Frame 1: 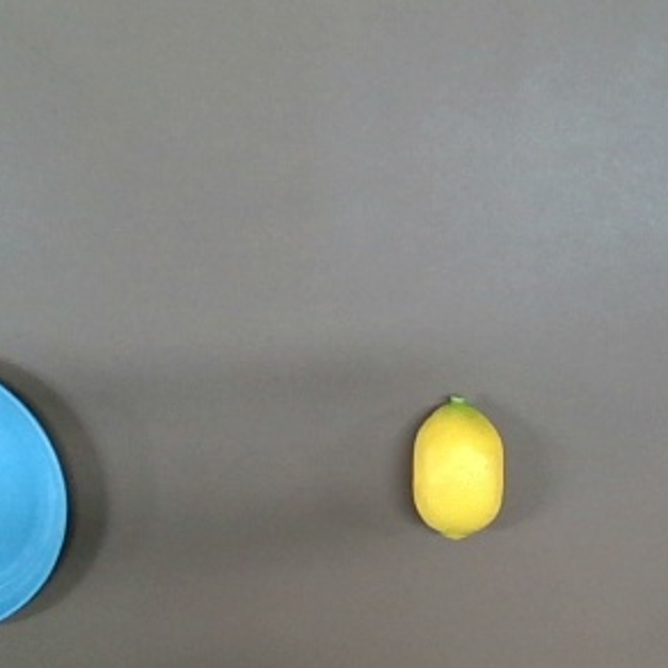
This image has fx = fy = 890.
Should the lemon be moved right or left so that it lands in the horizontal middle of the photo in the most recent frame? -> left
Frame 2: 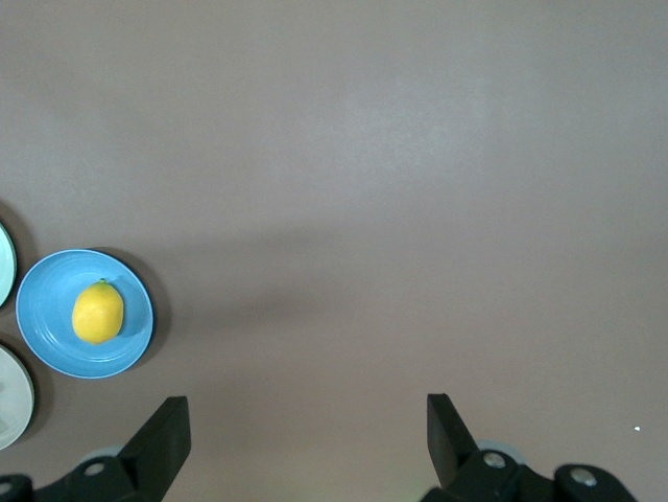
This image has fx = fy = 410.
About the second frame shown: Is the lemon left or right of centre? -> left
